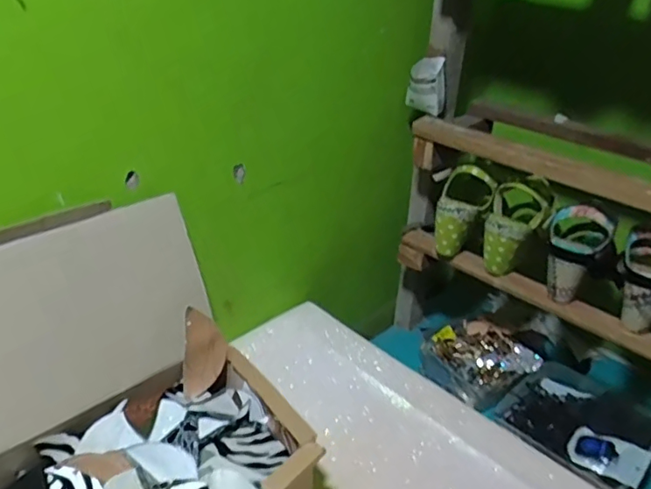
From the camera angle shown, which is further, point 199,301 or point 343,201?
point 343,201

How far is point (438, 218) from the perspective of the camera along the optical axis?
0.86 metres

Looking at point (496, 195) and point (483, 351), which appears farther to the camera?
point (483, 351)

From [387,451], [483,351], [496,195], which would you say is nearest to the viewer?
[387,451]

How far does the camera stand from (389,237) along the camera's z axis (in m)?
1.04

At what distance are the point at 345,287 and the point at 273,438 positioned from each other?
0.43 meters

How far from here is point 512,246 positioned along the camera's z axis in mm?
796

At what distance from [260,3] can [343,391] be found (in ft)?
1.67

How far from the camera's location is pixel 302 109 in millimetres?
804

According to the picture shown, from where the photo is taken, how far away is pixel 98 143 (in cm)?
58.1

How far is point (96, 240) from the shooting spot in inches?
24.09

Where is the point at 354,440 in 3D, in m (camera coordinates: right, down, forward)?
(0.037, 0.245, 0.706)

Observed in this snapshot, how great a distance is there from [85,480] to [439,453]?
403 mm

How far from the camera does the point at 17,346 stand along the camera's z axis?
1.863ft

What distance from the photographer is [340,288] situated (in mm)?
1029

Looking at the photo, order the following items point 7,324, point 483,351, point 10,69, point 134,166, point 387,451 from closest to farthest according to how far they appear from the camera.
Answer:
point 10,69
point 7,324
point 134,166
point 387,451
point 483,351

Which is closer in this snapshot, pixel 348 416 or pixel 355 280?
pixel 348 416

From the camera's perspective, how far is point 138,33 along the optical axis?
569mm

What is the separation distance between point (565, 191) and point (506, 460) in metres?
0.37

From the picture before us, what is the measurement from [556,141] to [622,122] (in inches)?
9.28

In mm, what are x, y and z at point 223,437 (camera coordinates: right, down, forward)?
(-114, 215, 629)

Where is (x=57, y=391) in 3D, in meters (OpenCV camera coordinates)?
(-0.281, 0.154, 0.591)

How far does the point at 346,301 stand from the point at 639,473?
1.669ft
